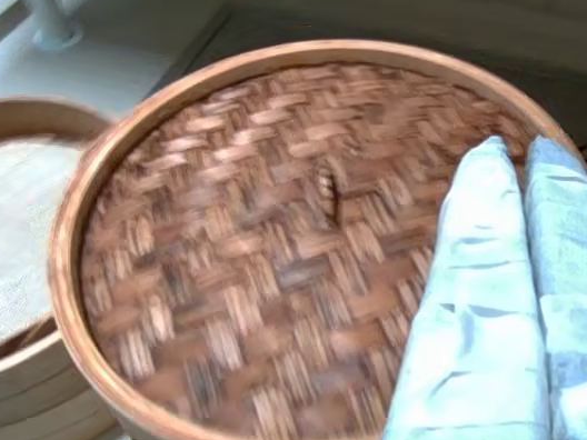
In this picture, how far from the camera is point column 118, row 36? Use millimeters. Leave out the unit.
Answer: 893
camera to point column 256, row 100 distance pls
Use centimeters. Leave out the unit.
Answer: 42.5
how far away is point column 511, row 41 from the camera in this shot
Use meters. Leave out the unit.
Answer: 0.764
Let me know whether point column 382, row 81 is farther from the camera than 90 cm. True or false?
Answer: False.
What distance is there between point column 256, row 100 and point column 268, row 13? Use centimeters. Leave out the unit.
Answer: 48.9
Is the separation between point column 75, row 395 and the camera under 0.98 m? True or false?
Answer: True.
